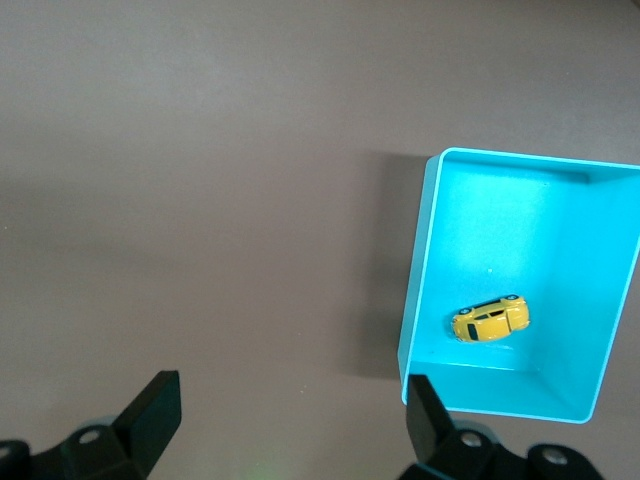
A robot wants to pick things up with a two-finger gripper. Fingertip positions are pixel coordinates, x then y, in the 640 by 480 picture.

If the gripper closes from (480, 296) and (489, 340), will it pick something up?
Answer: Yes

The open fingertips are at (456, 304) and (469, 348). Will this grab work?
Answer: No

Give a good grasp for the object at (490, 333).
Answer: [[492, 287], [508, 341]]

